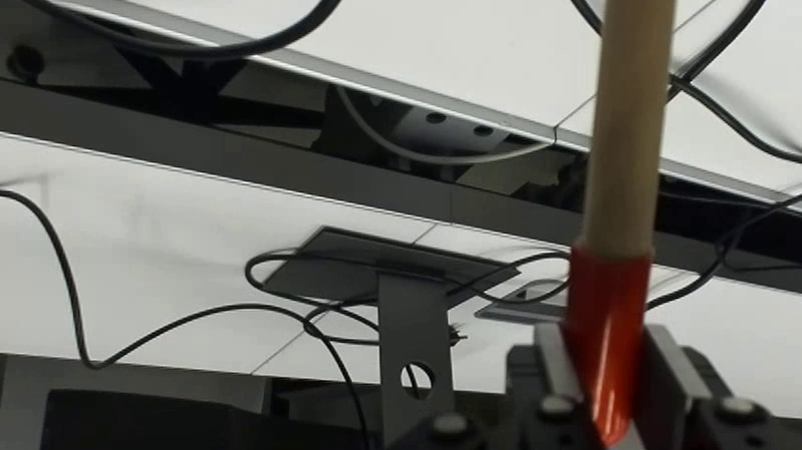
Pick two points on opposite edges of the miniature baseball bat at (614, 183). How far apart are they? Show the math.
Physical size ≈ 1.5 cm
Endpoints: (587, 180), (657, 188)
Size in the image = √((657 − 587)² + (188 − 180)²) = 70 px
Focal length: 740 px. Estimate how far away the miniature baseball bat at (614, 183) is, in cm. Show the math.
Depth = focal length × physical size / size in the image = 740 × 1.5 / 70 = 15.9 cm
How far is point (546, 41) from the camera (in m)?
0.447
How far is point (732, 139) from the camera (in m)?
0.559
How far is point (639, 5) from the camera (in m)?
0.145
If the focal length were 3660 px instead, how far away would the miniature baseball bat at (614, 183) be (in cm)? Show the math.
Depth = focal length × physical size / size in the image = 3660 × 1.5 / 70 = 78.4 cm
